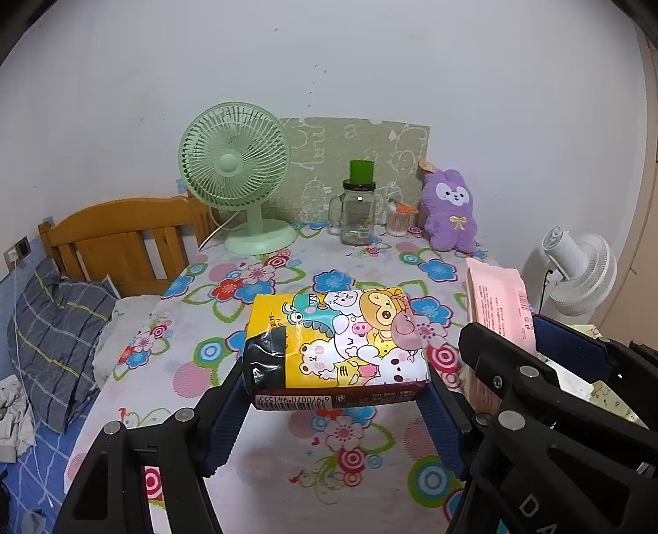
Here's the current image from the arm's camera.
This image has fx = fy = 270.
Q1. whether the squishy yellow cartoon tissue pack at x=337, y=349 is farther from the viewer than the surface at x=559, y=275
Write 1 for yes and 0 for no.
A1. 0

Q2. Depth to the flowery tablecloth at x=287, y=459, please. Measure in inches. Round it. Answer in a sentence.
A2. Measured from the camera, the flowery tablecloth at x=287, y=459 is 8 in away.

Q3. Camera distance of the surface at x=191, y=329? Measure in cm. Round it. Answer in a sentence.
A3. The surface at x=191, y=329 appears at a camera distance of 37 cm.

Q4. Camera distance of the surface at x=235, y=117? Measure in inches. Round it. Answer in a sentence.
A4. The camera is separated from the surface at x=235, y=117 by 16 in.

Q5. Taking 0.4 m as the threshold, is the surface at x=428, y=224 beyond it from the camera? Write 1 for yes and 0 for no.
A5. 1

